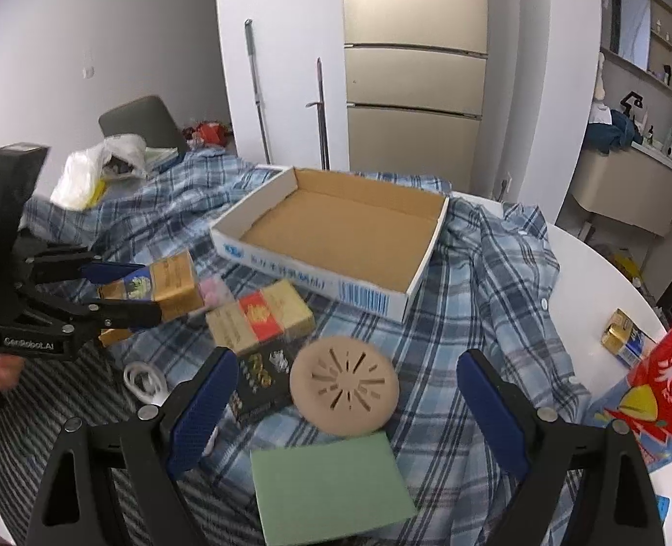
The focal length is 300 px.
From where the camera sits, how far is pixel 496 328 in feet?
0.741

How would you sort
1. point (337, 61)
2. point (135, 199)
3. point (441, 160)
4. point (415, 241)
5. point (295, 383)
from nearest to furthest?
1. point (295, 383)
2. point (415, 241)
3. point (135, 199)
4. point (441, 160)
5. point (337, 61)

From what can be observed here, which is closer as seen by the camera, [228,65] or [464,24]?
[464,24]

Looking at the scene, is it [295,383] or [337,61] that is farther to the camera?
[337,61]

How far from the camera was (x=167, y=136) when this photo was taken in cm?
98.9

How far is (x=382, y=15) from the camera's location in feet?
2.480

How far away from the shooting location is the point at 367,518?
0.138m

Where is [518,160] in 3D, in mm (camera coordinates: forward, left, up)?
(1155, -861, 531)

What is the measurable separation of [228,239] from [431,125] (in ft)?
3.263

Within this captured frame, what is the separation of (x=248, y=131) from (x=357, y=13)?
1.199 m

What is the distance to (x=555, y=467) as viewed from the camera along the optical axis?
4.5 cm

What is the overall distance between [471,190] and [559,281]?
5.082 feet

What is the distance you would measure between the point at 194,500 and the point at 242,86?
2.004 m

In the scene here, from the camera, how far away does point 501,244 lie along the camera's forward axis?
0.290 m

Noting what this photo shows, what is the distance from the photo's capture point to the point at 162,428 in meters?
0.064

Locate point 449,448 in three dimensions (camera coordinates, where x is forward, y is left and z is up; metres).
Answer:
(0.183, -0.083, -0.131)

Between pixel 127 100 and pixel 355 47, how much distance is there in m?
2.391

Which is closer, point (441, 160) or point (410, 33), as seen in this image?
point (410, 33)

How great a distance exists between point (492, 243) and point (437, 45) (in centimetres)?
92.9

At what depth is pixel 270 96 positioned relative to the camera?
1572 millimetres

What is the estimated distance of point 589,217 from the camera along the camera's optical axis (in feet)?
4.494

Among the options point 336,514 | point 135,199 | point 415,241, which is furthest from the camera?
point 135,199

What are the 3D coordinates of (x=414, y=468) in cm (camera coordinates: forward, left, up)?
(17.6, -5.5, -14.0)
